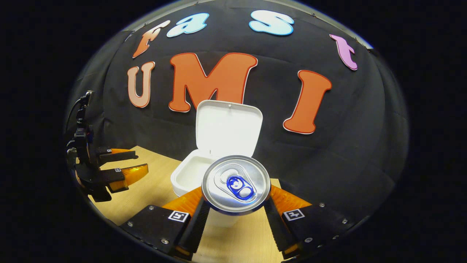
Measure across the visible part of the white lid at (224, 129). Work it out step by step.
Actual size ≈ 18.8 cm
Endpoints: (195, 125), (258, 134)
Size in pixels = √((258 - 195)² + (134 - 125)²) = 64 px
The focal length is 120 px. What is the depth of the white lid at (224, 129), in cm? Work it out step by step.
Depth = focal length × actual size / size in pixels = 120 × 18.8 / 64 = 35.2 cm
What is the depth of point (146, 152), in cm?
65.8
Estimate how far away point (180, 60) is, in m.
0.338
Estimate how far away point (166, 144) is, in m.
0.611
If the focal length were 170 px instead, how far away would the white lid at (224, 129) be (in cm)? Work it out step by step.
Depth = focal length × actual size / size in pixels = 170 × 18.8 / 64 = 49.9 cm
